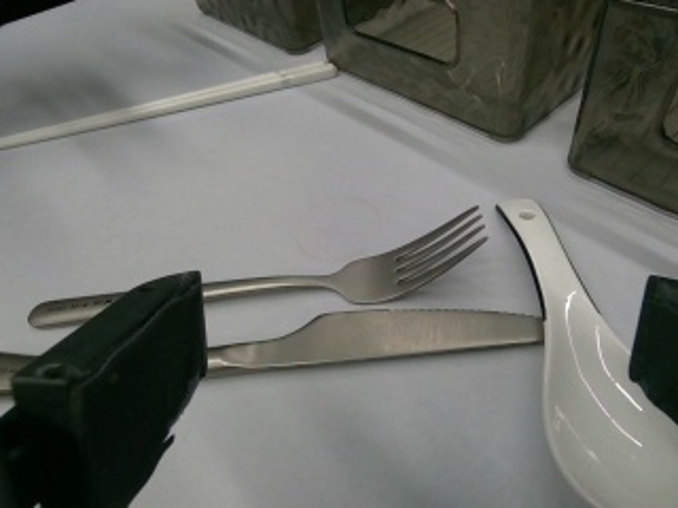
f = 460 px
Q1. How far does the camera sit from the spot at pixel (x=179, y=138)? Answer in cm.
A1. 27.9

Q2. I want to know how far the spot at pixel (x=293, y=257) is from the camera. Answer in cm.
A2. 20.1

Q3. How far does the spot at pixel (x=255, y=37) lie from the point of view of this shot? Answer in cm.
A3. 35.5

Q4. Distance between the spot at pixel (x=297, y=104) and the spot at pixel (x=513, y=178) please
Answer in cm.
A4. 14.1

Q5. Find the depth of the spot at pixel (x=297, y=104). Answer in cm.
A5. 28.2

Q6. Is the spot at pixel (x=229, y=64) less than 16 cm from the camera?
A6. no

